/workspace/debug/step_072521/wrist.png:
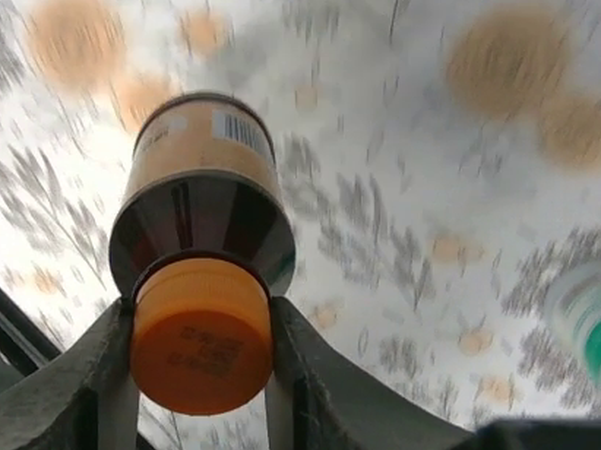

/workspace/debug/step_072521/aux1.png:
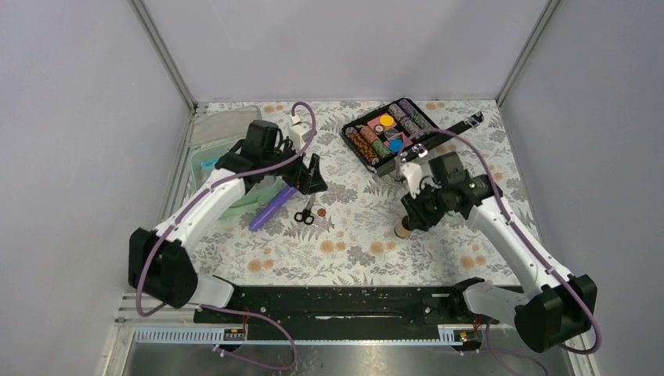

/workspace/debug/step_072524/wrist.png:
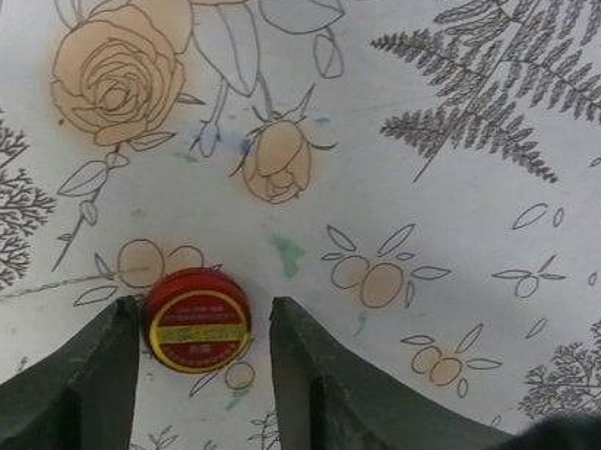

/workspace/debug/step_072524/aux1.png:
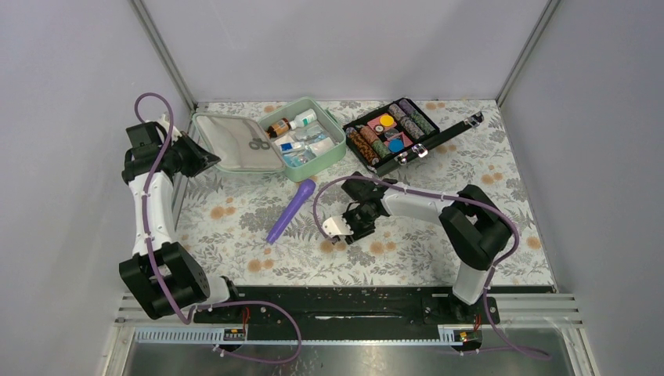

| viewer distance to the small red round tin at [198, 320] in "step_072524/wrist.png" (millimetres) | 145 |
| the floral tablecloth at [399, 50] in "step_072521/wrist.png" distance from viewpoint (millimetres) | 257 |
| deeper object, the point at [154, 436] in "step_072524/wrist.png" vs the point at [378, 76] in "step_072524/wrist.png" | point at [154, 436] in "step_072524/wrist.png" |
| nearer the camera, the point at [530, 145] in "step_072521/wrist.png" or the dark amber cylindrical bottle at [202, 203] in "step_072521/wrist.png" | dark amber cylindrical bottle at [202, 203] in "step_072521/wrist.png" |
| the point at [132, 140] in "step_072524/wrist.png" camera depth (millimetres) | 132 |
